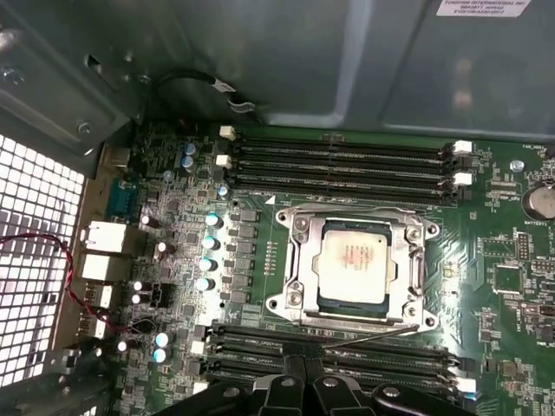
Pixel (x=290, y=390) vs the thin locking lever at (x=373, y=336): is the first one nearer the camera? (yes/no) Yes.
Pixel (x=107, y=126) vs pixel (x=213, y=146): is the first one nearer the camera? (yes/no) Yes.
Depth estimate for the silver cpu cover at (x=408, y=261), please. The depth at the silver cpu cover at (x=408, y=261) is 8.1 inches.
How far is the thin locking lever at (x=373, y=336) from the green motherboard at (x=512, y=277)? Measured in 3D, the distance from the thin locking lever at (x=373, y=336) to the green motherboard at (x=512, y=277) is 3.6 inches.
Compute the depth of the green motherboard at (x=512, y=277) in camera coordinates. The green motherboard at (x=512, y=277) lies at roughly 8.1 inches from the camera.
